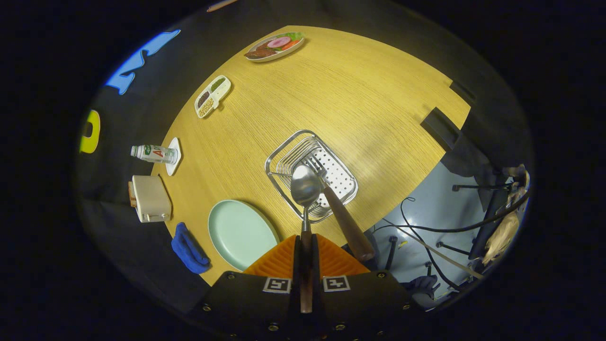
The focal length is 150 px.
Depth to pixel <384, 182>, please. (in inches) 9.2 inches
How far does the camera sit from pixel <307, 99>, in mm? 286 millimetres
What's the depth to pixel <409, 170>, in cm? 22.1 centimetres
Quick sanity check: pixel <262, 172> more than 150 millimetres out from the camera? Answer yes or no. yes
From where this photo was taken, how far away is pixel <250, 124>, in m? 0.323 metres
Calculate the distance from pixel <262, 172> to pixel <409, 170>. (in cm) 27.2 centimetres
